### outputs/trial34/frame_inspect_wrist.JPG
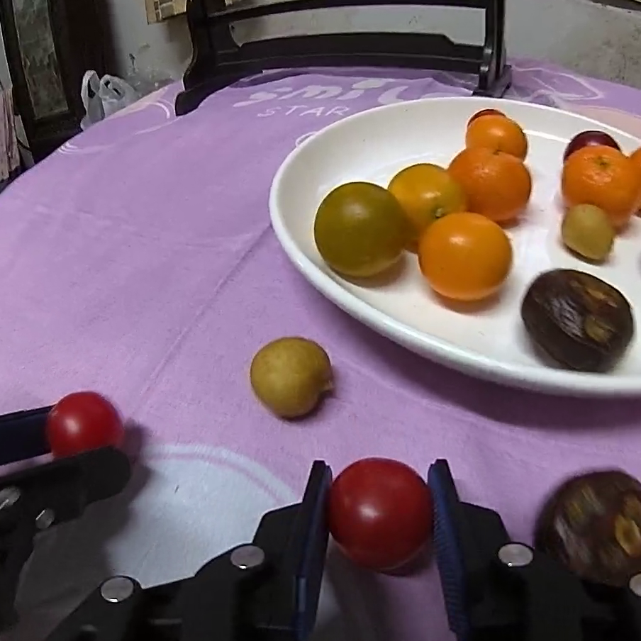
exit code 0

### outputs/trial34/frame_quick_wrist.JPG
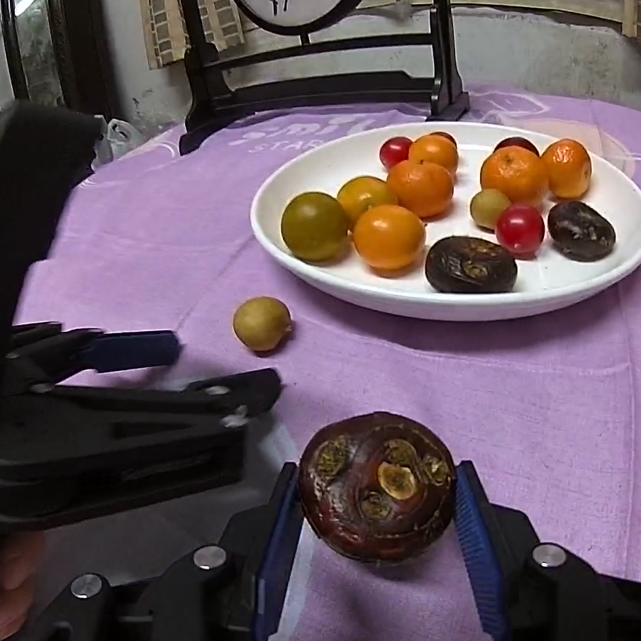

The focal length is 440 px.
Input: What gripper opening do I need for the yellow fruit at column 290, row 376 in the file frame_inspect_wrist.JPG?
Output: 2.7 centimetres
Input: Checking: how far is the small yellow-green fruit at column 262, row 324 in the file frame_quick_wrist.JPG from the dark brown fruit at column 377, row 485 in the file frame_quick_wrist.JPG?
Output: 12.0 centimetres
